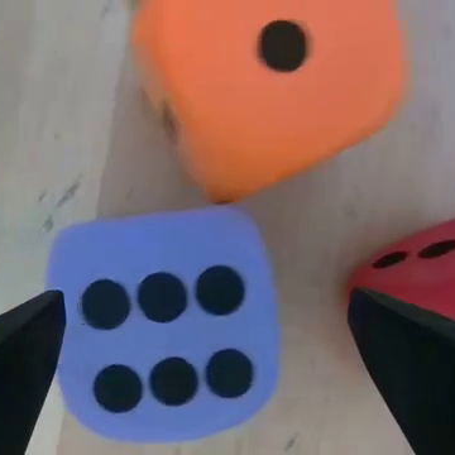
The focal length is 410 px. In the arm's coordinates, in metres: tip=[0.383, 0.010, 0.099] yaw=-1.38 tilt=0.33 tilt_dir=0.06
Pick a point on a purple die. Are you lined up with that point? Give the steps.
Purple die: pixel (163, 324)
Going straight down, the gripper lands at: (198, 290)
Error right in the image: about -0.011 m
Error up in the image: about -0.011 m
Image right, in the arm's axes = (cos(yaw), sin(yaw)) = (cos(-1.38), sin(-1.38)) = (0.190, -0.982)
Image up, in the arm's axes = (-sin(yaw), cos(yaw)) = (0.982, 0.190)
Move = error right * image right + error up * image up = -0.011 * (0.190, -0.982) + (-0.011) * (0.982, 0.190) = (-0.013, 0.009) m
Goal = tip + move = (0.383, 0.010) + (-0.013, 0.009) = (0.370, 0.019) m
Length of the move = sqrt((-0.013)^2 + 0.009^2) = 0.016 m
Lined up (within 0.02 m)? 0.016 < 0.02, so yes
